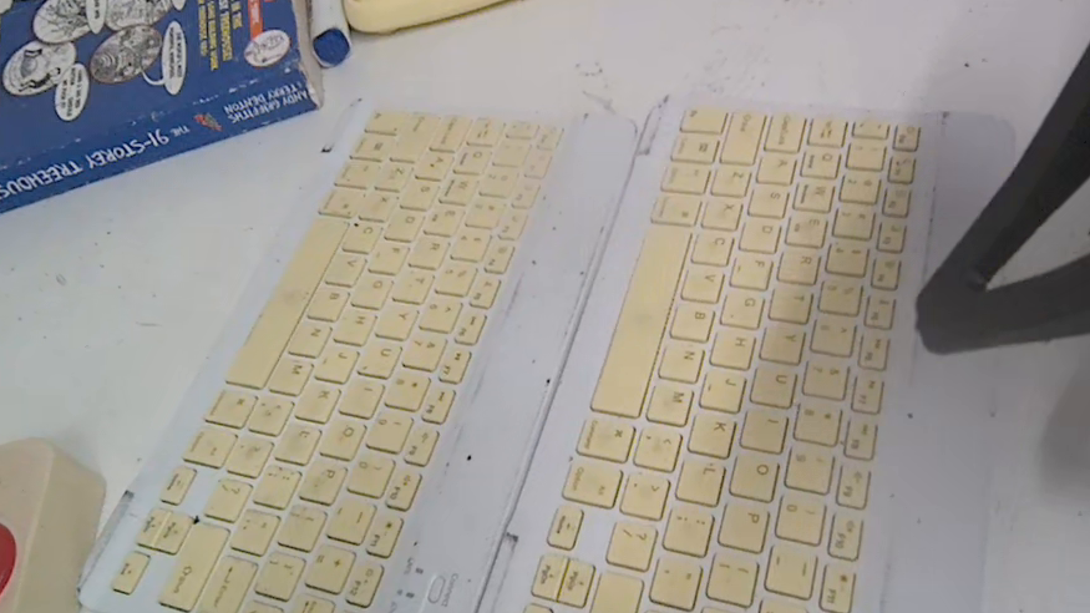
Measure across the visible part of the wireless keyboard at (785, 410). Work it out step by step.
True size ≈ 14.7 cm
Opposite edges: (572, 352), (987, 465)
Size in the image = sqrt((987 - 572)^2 + (465 - 352)^2) = 430 px
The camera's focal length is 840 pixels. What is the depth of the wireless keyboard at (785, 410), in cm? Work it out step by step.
Depth = focal length * true size / size in the image = 840 * 14.7 / 430 = 28.7 cm
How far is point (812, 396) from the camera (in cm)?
29.0
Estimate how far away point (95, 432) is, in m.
0.342
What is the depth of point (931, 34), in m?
0.370
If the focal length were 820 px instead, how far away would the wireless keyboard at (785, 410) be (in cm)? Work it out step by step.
Depth = focal length * true size / size in the image = 820 * 14.7 / 430 = 28.0 cm
